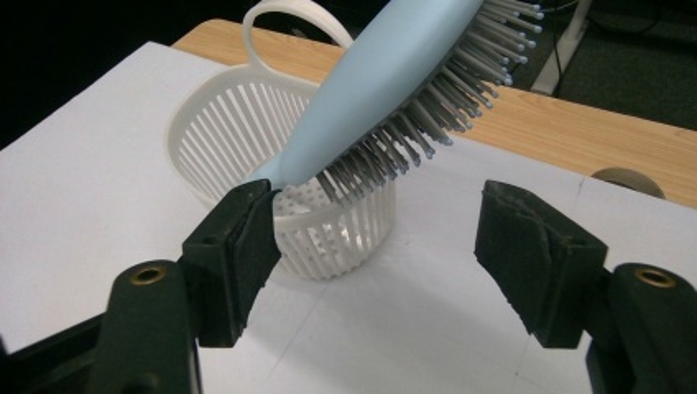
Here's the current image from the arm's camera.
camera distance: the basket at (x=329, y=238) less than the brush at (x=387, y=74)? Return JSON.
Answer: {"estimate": false}
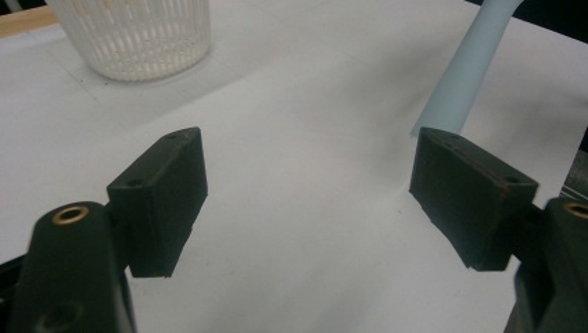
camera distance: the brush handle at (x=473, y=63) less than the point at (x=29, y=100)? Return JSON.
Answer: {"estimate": true}
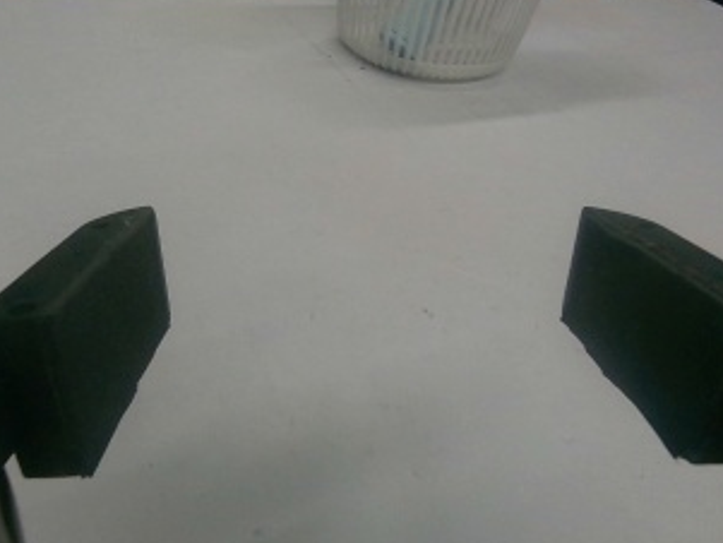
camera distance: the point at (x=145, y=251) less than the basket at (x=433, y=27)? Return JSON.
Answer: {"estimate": true}
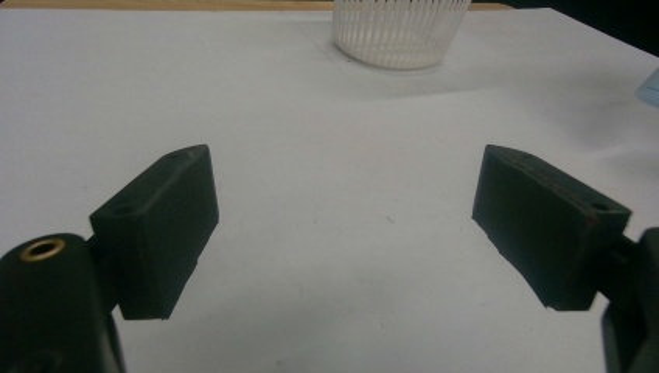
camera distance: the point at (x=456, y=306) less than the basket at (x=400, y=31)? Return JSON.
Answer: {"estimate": true}
